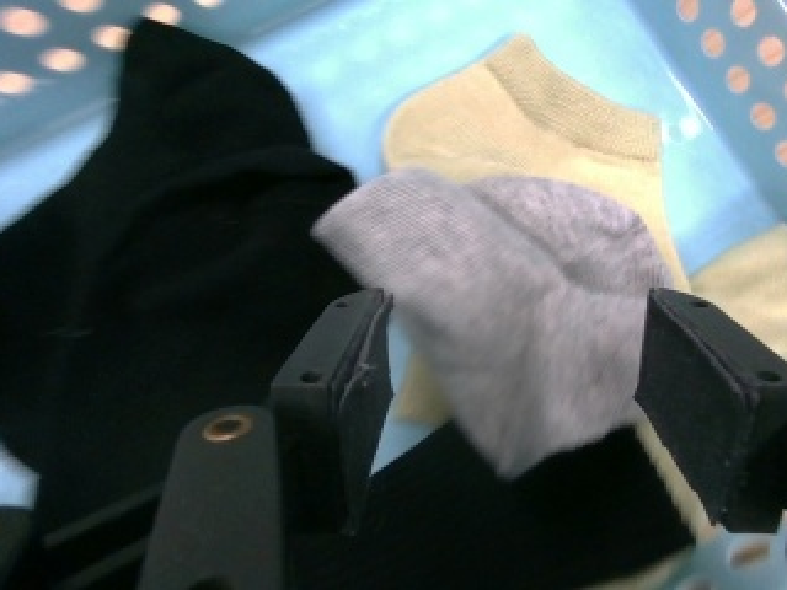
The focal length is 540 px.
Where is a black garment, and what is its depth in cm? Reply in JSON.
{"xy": [134, 306], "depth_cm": 14.5}
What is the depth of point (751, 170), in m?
0.192
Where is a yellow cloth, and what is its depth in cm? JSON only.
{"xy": [756, 283], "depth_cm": 17.7}
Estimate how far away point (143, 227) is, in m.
0.144
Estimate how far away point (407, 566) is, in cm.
13.9
